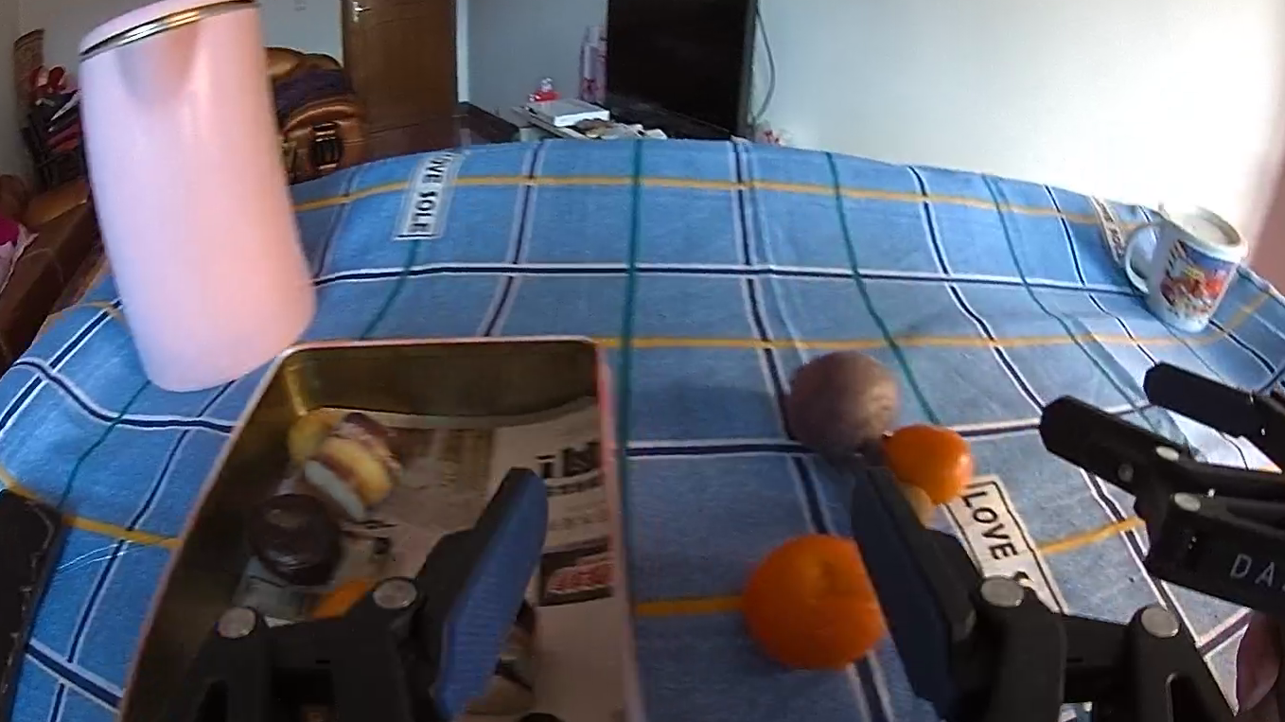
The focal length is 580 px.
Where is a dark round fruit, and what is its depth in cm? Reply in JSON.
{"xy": [842, 398], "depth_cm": 23.2}
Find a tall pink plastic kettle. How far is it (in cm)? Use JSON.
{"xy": [237, 295], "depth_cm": 25.0}
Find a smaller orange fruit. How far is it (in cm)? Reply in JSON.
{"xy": [931, 458], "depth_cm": 21.9}
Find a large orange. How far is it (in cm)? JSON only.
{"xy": [810, 607], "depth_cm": 15.5}
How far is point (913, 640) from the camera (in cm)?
7.5
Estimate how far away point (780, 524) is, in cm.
21.9
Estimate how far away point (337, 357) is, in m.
0.22
